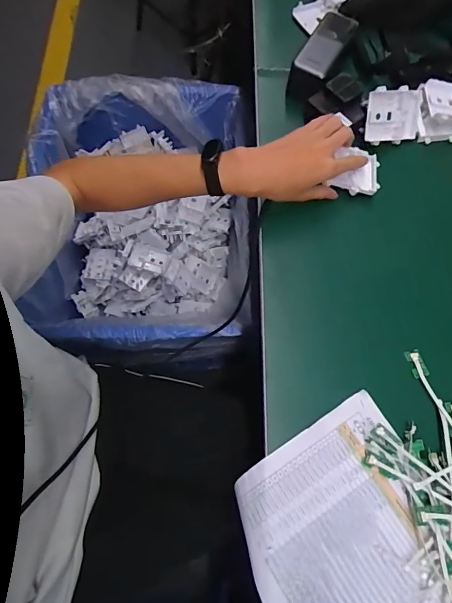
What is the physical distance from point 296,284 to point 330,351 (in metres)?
0.106

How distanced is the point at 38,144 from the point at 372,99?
568 millimetres

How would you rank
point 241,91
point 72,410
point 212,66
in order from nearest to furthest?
1. point 72,410
2. point 241,91
3. point 212,66

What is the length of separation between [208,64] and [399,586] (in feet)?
4.375

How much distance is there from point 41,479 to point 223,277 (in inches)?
22.32

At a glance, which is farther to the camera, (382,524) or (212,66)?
(212,66)

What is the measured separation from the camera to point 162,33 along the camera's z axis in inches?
58.41

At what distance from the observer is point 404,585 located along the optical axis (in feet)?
1.224

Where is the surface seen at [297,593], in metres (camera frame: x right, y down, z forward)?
(0.068, 0.276, 0.368)

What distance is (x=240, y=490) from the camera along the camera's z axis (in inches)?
16.25

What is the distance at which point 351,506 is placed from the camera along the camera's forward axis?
1.301 ft

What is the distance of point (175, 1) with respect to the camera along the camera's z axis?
4.572ft

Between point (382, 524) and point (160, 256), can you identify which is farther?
point (160, 256)

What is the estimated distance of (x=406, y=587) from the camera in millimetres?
373

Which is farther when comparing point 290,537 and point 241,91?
point 241,91

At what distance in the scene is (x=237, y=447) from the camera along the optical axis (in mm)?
549

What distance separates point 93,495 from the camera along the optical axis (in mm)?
506

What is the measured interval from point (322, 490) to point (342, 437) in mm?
57

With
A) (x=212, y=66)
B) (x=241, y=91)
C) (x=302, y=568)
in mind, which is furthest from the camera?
(x=212, y=66)

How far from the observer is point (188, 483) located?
20.63 inches

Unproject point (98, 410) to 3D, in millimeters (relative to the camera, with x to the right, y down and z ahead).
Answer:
(-171, 146, 521)

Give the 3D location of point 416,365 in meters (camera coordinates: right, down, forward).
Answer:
(0.217, 0.073, 0.444)

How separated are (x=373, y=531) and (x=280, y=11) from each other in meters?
0.868
